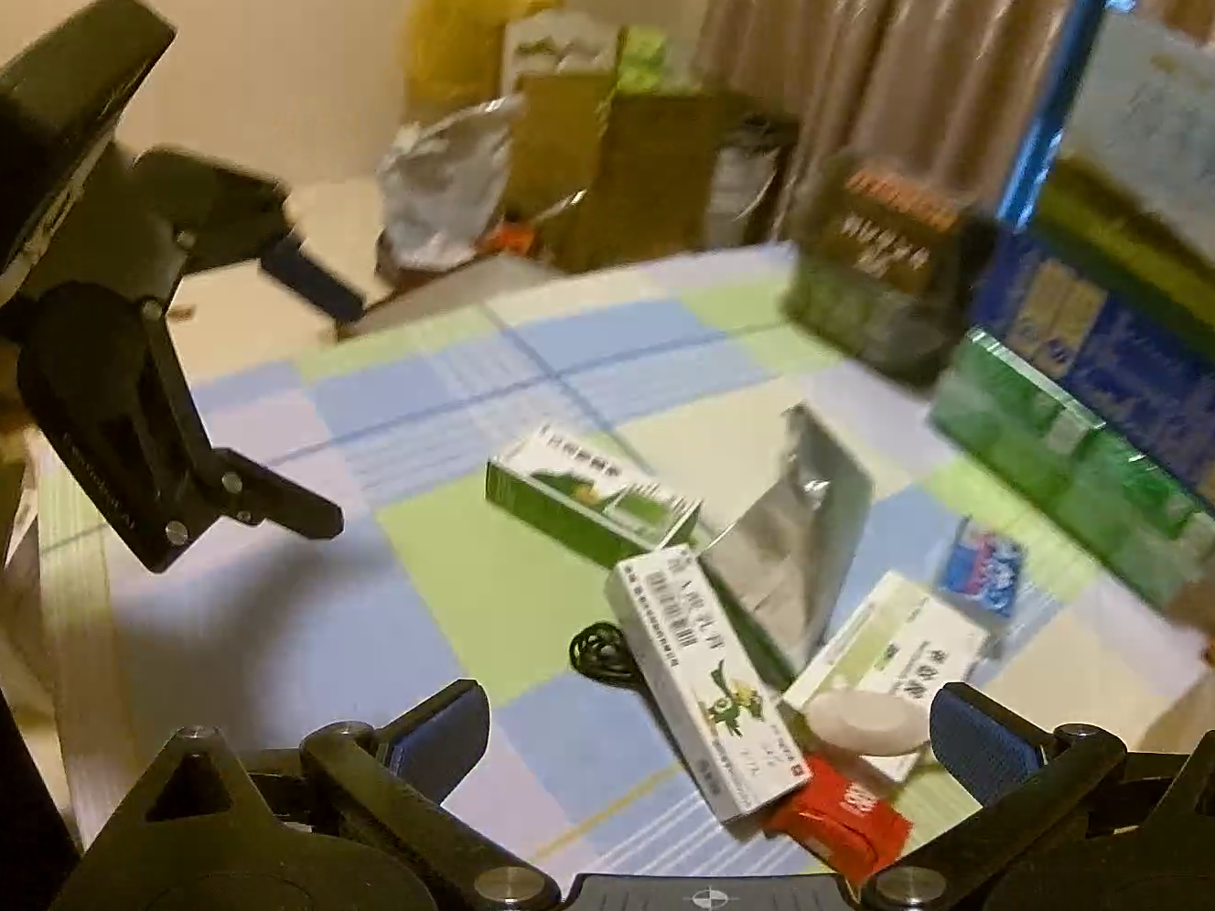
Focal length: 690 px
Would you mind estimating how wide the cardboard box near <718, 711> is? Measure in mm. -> About 46 millimetres.
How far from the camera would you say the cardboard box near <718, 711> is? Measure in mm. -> About 287 millimetres.
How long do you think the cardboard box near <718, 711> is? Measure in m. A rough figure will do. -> My estimate is 0.12 metres.
